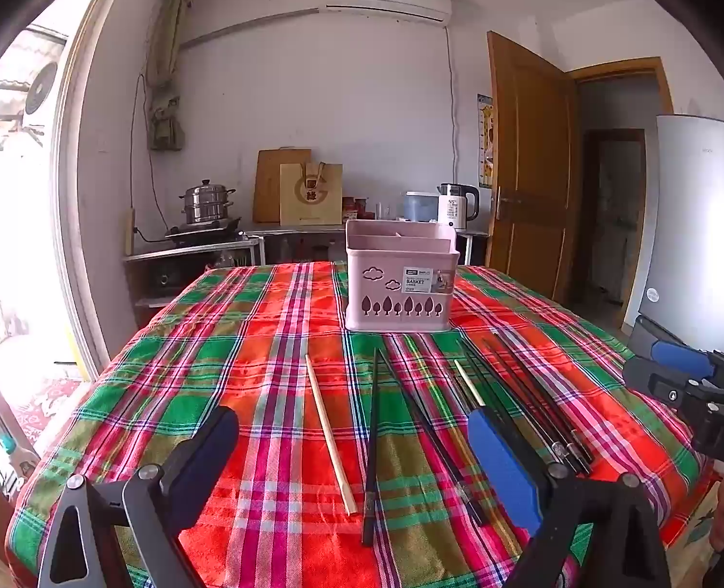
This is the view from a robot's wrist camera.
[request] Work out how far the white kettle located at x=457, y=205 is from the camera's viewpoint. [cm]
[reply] 133.6
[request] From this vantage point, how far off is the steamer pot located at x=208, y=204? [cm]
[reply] 127.9
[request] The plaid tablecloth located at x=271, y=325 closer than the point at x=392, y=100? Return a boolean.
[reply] True
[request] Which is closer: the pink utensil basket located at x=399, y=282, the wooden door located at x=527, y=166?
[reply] pink utensil basket
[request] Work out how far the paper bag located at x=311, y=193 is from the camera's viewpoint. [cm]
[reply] 139.9
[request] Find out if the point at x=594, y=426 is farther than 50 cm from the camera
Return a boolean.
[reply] False
